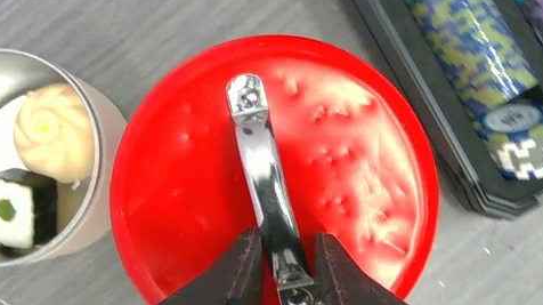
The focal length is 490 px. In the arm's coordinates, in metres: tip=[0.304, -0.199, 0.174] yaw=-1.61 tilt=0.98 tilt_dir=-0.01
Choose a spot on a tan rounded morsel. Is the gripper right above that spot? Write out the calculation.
Tan rounded morsel: pixel (51, 129)
Going straight down, the gripper lands at: (287, 240)
Error right in the picture ~ -0.139 m
Error up in the picture ~ 0.061 m
Picture right, in the arm's axes = (cos(yaw), sin(yaw)) = (cos(-1.61), sin(-1.61)) = (-0.039, -0.999)
Picture up, in the arm's axes = (-sin(yaw), cos(yaw)) = (0.999, -0.039)
Move = error right * picture right + error up * picture up = -0.139 * (-0.039, -0.999) + 0.061 * (0.999, -0.039) = (0.066, 0.136) m
Target = tip + move = (0.304, -0.199) + (0.066, 0.136) = (0.370, -0.063) m
Distance to move = sqrt(0.066**2 + 0.136**2) = 0.151 m
Lined up (within 0.02 m)? 0.151 >= 0.02, so no
